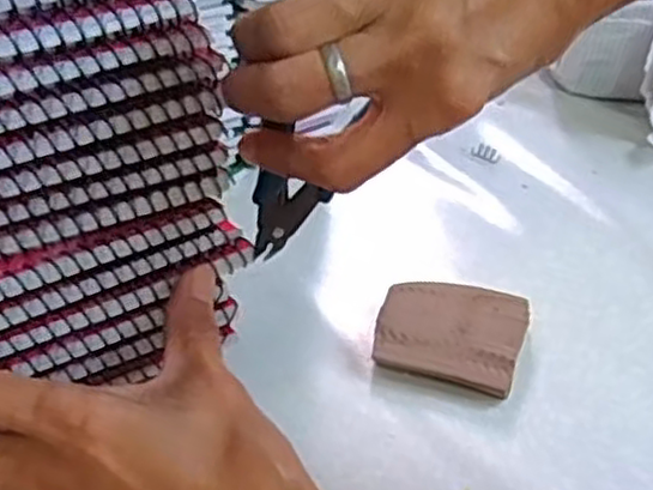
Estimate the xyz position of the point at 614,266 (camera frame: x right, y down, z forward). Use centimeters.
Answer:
(21.7, 1.5, 58.8)

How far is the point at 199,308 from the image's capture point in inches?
12.42

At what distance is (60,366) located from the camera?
0.31m

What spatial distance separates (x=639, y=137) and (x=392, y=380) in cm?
42.7

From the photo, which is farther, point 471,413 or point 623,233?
point 623,233

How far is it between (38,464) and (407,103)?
0.16 metres

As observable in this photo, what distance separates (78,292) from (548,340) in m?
0.32

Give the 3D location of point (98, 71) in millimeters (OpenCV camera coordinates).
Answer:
(-68, -52, 267)

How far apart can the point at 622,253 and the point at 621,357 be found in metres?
0.13

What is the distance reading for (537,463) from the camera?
0.42m

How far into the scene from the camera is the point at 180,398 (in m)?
0.28

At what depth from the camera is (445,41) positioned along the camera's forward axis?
25.6cm

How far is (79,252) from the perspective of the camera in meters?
0.29

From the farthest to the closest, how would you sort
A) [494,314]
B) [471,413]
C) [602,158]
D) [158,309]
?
[602,158], [494,314], [471,413], [158,309]

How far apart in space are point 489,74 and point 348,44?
4.6 cm

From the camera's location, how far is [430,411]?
0.46 m

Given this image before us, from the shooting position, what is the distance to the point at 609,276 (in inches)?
22.74

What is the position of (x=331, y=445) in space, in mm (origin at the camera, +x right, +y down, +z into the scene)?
(3, 111, 445)

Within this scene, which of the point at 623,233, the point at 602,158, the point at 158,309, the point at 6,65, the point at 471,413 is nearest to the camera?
the point at 6,65

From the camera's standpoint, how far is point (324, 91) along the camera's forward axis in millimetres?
254

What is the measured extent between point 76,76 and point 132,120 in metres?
0.02

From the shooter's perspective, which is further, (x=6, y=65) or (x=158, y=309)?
(x=158, y=309)
